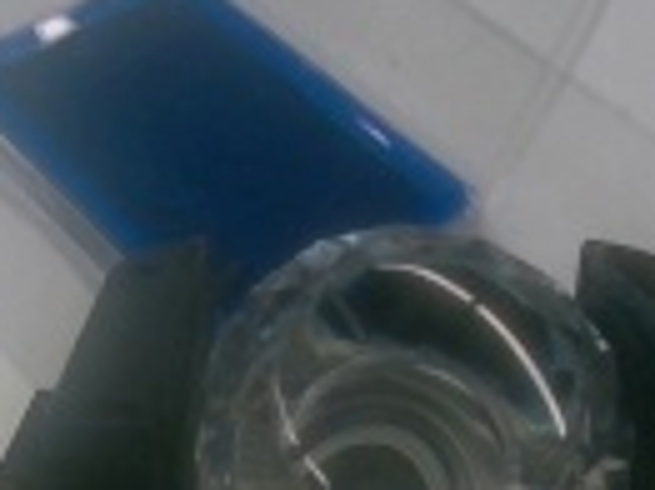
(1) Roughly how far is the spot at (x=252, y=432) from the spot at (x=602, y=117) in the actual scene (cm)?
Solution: 27.5 centimetres
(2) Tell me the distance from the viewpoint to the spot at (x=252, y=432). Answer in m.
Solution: 0.087 metres
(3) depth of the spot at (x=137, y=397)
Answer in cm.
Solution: 7.8 centimetres
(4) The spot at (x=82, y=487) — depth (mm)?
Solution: 75 millimetres
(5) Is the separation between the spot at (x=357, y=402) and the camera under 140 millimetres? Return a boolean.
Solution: true
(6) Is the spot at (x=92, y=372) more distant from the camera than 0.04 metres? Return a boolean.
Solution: true
